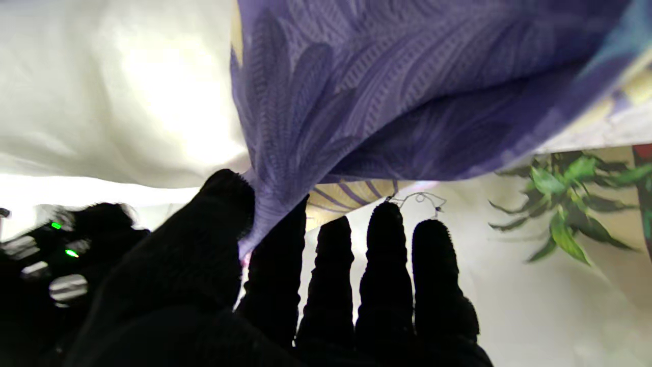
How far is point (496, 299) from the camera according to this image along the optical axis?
2.087ft

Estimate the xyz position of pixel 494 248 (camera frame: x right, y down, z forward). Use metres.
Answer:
(0.425, 0.130, 0.675)

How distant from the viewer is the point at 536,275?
24.91 inches

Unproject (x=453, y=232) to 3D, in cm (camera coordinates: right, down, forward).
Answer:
(33.8, 9.4, 70.4)

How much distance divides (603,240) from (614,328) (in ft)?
0.61

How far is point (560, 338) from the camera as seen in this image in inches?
22.40

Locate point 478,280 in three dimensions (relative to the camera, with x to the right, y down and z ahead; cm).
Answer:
(37.9, 20.4, 66.5)

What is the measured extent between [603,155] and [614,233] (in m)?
0.18

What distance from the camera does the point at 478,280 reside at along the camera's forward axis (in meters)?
0.66

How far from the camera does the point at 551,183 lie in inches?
25.59

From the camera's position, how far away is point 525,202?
667 millimetres

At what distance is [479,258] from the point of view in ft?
2.23

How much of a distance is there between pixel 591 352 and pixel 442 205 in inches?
15.98

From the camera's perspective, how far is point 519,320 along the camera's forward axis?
1.985 feet

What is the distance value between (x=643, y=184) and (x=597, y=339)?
35.5 centimetres

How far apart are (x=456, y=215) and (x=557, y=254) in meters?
0.23

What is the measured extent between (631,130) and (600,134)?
0.04 meters

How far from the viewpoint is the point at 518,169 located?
669 millimetres
